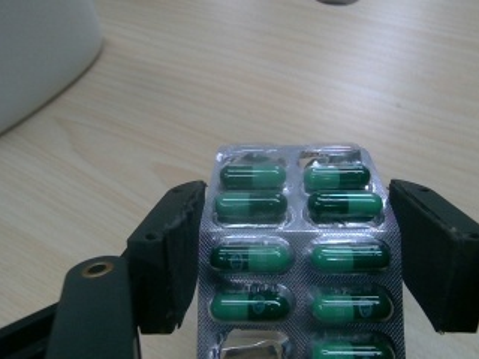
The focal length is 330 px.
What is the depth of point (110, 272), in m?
0.061
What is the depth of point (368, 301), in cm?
7.5
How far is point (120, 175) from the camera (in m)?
0.190
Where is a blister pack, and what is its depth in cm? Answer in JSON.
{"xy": [300, 299], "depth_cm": 7.7}
